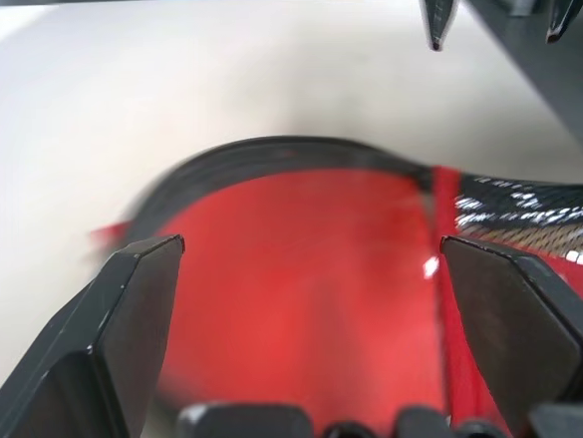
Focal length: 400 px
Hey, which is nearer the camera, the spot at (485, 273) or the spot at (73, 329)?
spot at (73, 329)
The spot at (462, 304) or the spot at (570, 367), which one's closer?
spot at (570, 367)
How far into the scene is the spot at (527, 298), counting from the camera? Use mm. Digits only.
71
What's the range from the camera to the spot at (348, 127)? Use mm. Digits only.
316
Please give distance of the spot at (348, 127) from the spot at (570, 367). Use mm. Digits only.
272
